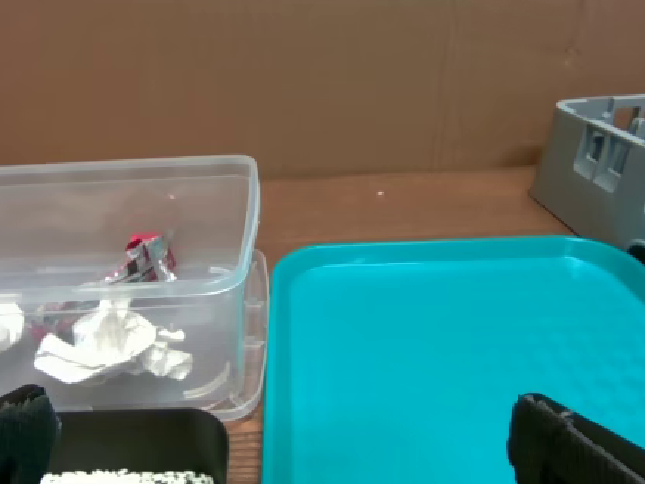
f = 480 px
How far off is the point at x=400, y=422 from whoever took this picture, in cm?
29.0 cm
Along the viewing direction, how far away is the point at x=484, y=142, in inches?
24.4 in
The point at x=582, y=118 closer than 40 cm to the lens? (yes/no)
no
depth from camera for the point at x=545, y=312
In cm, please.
37.8 cm
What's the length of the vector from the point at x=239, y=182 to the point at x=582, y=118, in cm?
33.3 cm
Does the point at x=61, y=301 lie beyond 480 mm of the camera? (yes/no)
no
